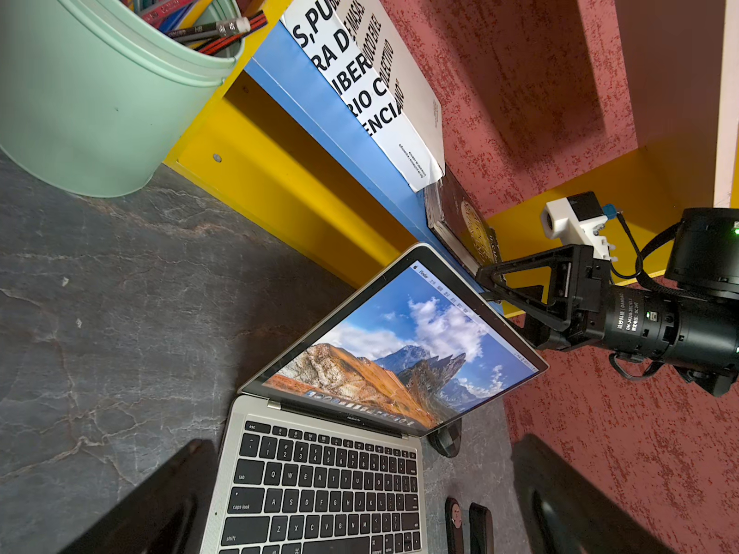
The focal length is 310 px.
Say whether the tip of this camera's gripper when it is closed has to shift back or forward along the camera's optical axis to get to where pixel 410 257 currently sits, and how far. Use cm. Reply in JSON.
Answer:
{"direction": "forward", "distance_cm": 11.8}

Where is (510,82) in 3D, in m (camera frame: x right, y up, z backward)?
(0.220, 0.285, -0.490)

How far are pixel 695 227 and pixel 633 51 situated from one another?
0.236 meters

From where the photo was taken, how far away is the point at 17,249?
19.9 centimetres

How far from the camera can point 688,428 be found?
641mm

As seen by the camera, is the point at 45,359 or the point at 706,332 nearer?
the point at 45,359

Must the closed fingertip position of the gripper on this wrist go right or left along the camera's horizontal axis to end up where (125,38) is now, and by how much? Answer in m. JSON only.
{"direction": "left", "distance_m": 0.118}

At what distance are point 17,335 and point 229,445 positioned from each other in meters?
0.157

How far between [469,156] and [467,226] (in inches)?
8.64

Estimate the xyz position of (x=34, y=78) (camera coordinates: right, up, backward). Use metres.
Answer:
(-0.186, 0.103, -0.168)

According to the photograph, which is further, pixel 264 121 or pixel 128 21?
pixel 264 121

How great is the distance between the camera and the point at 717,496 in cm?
58.5

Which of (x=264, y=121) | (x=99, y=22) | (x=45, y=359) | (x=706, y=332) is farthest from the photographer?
(x=264, y=121)

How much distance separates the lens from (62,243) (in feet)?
0.716

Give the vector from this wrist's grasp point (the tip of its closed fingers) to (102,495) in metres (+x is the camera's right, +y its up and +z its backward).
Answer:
(-0.169, -0.081, -0.101)

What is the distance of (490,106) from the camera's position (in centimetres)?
52.0

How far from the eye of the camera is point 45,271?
20.7cm

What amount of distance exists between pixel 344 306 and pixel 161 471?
159 millimetres

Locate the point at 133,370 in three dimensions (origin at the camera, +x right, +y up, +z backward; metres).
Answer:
(-0.176, -0.065, -0.229)

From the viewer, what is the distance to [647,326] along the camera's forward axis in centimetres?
26.1

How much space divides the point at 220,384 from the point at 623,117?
0.707 m

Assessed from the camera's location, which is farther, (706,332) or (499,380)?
(499,380)

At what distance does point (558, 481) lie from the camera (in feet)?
0.244

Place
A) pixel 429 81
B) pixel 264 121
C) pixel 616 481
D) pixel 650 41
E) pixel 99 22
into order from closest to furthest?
pixel 99 22 < pixel 650 41 < pixel 264 121 < pixel 429 81 < pixel 616 481

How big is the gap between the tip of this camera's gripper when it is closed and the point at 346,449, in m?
0.291

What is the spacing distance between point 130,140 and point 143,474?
216 mm

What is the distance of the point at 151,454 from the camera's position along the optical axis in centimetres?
22.2
